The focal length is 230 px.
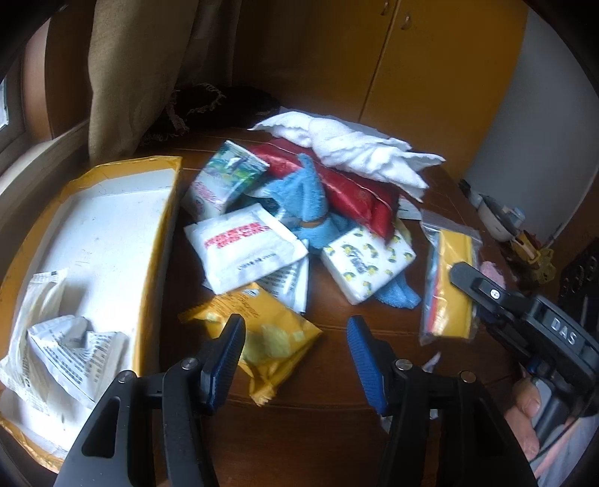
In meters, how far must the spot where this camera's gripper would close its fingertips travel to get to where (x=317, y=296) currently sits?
0.066

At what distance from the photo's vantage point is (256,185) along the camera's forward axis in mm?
206

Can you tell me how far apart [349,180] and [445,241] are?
0.097 m

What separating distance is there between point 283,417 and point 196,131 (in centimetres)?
46.8

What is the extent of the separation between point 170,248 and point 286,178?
0.394ft

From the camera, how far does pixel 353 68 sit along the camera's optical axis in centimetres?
45.2

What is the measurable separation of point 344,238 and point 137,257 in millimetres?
187

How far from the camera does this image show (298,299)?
173 millimetres

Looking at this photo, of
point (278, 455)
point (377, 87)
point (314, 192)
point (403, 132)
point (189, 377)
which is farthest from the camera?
point (403, 132)

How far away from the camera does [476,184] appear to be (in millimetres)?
1128

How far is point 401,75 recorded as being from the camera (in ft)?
1.430

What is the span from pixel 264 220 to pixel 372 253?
9.9 cm

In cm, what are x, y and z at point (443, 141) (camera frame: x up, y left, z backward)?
(37.6, -47.6, -56.2)

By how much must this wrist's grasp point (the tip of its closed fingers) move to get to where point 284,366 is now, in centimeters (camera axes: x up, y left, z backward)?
(-3.4, 0.7, -0.5)

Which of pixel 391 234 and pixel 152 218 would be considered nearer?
pixel 391 234

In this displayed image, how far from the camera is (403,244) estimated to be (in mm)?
196

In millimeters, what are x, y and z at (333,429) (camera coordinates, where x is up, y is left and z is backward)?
(-119, -26, -127)

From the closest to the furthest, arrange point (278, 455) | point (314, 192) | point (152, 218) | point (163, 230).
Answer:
point (278, 455) → point (163, 230) → point (314, 192) → point (152, 218)

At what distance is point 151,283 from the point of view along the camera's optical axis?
4.63 inches

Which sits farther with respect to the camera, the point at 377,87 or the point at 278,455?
the point at 377,87

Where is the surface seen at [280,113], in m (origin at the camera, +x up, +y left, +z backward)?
(0.375, 0.039, -0.512)

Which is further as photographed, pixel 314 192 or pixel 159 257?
pixel 314 192

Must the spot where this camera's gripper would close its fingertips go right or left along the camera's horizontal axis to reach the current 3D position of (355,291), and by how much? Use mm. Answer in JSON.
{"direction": "right", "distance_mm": 47}

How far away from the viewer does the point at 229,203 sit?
0.673ft

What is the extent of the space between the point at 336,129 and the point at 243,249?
0.129 meters

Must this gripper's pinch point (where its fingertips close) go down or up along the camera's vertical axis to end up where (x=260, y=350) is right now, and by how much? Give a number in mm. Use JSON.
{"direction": "down", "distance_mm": 20}

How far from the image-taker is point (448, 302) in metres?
0.131
